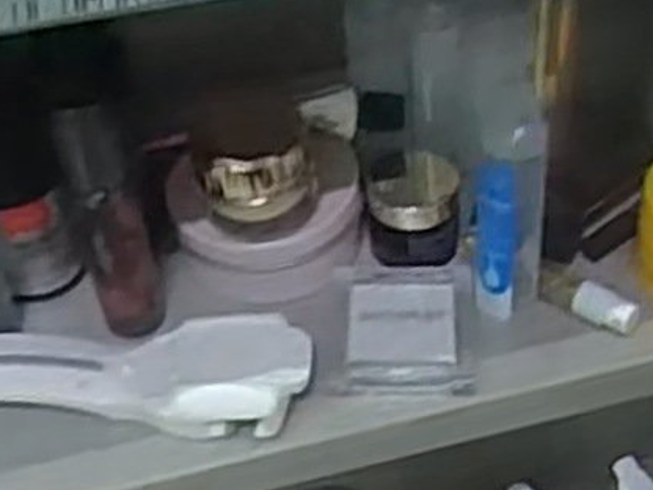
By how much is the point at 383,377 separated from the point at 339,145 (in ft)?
0.246

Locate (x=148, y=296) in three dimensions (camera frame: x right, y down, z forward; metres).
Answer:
(-0.052, 0.015, 0.366)

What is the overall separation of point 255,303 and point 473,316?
0.223 ft

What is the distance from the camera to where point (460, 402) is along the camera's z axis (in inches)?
13.81

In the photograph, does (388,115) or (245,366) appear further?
(388,115)

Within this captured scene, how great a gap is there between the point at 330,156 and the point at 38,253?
93 millimetres

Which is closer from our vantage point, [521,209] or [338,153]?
[521,209]

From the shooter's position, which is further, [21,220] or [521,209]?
[21,220]

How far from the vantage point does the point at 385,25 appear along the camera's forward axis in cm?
37.7

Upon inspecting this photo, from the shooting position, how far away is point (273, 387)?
1.102ft

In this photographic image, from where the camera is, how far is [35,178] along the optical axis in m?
0.355

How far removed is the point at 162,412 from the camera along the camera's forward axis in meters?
0.336

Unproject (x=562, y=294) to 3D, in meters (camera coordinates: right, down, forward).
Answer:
(0.071, 0.015, 0.366)

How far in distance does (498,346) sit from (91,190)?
0.405 ft

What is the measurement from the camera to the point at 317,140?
37.9 centimetres

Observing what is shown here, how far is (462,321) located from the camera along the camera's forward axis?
36.3 centimetres

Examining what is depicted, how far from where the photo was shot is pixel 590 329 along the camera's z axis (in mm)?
360

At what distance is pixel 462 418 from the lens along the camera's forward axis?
0.353 metres

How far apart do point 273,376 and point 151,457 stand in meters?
0.043

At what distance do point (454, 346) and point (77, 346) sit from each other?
10.8 cm

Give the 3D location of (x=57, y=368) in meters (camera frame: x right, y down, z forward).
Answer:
(-0.075, 0.035, 0.352)
